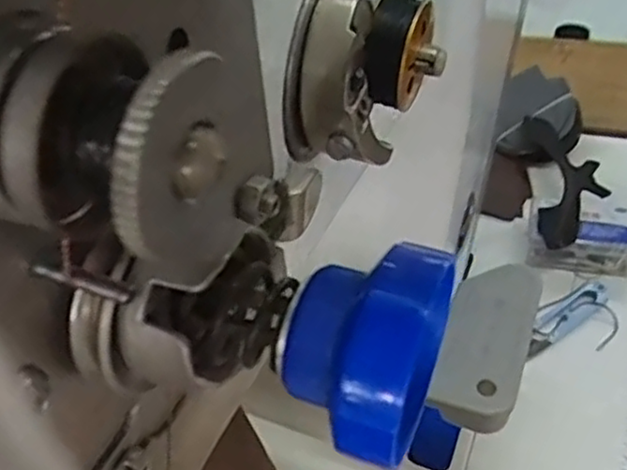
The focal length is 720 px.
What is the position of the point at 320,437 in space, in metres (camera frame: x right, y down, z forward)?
(0.004, 0.129, 0.458)

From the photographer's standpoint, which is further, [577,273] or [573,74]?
[573,74]

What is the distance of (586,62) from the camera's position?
30.31 inches

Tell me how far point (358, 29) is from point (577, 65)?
2.345 ft

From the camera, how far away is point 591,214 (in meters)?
0.565

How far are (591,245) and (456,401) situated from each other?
0.795ft

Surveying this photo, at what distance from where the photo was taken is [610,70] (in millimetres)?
749

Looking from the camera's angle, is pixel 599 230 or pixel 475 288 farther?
pixel 599 230

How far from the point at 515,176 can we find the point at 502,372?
1.021 ft

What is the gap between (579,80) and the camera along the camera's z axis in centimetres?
76.0

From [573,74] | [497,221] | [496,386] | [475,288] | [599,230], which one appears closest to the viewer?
[496,386]

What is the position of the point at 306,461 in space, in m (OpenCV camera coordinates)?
(-0.005, 0.142, 0.451)

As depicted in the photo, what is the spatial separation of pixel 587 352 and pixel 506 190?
0.185m

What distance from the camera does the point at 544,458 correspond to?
447 millimetres

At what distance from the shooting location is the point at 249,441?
35.0 centimetres

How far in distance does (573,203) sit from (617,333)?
0.371ft

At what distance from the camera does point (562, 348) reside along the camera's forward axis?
511 millimetres

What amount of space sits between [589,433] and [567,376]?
4.3 centimetres

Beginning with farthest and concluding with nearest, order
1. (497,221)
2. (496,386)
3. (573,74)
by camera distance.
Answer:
(573,74) > (497,221) > (496,386)

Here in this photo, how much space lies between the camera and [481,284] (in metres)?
0.433

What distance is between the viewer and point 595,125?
2.270 ft

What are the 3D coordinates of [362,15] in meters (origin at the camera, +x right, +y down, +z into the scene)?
(0.008, -0.038, 0.123)

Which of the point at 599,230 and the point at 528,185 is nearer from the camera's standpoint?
the point at 599,230
